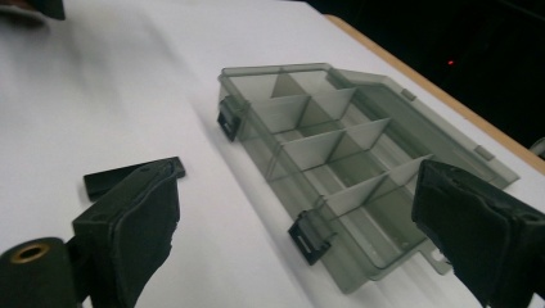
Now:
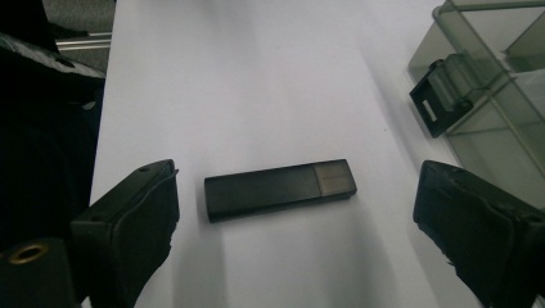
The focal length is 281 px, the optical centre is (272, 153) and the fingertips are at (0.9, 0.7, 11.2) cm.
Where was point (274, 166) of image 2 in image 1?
[133, 166]
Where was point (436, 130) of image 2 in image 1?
[230, 136]
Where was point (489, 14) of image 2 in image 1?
[246, 79]
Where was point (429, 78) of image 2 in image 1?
[222, 110]
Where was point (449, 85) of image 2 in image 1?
[228, 111]
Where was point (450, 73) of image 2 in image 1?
[227, 106]
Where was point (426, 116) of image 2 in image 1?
[226, 131]
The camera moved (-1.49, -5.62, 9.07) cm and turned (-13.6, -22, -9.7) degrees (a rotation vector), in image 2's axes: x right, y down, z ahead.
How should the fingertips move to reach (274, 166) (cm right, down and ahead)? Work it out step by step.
In image 1: (133, 166)
Lens distortion: small
With the camera's turn undone = (133, 166) rotated by (13.6, 22, 9.7) degrees = (254, 87)
Shift in y = 87 − 166 = -79 px
Pixels from centre = 87 − 153 = -66 px
Depth = (focal length × move down − pixels from centre × move ahead) ÷ shift = (281 × (-5.62) − (-66) × 9.07) ÷ (-79) = (-1579.22 − (-598.62)) ÷ (-79) = -980.6 ÷ (-79) = 12.4 cm
Right of the camera = (x − centre x) × depth ÷ focal length = (274 − 272) × 12.4 ÷ 281 = 0.1 cm
Down from the camera = (y − centre y) × depth ÷ focal length = (166 − 153) × 12.4 ÷ 281 = 0.6 cm
From the fingertips = (right, down, depth) − fingertips = (0.1, 0.6, 12.4) − (0.9, 0.7, 11.2) = (-0.8, -0.1, 1.2) cm
Would the fingertips close on that exact spot? maybe
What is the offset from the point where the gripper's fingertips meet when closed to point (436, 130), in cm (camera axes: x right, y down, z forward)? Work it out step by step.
In image 1: (230, 136)
Lens distortion: small
With the camera's turn undone = (230, 136) rotated by (13.6, 22, 9.7) degrees = (350, 67)
Shift in x = 350 − 436 = -86 px
Pixels from centre = 350 − 272 = 78 px
Depth = (focal length × move right − pixels from centre × move ahead) ÷ shift = (281 × (-1.49) − 78 × 9.07) ÷ (-86) = (-418.69 − 707.46) ÷ (-86) = -1126.15 ÷ (-86) = 13.1 cm
Right of the camera = (x − centre x) × depth ÷ focal length = (436 − 272) × 13.1 ÷ 281 = 7.6 cm
Down from the camera = (y − centre y) × depth ÷ focal length = (130 − 153) × 13.1 ÷ 281 = -1.1 cm
From the fingertips = (right, down, depth) − fingertips = (7.6, -1.1, 13.1) − (0.9, 0.7, 11.2) = (6.7, -1.8, 1.9) cm
Would the fingertips close on that exact spot? no
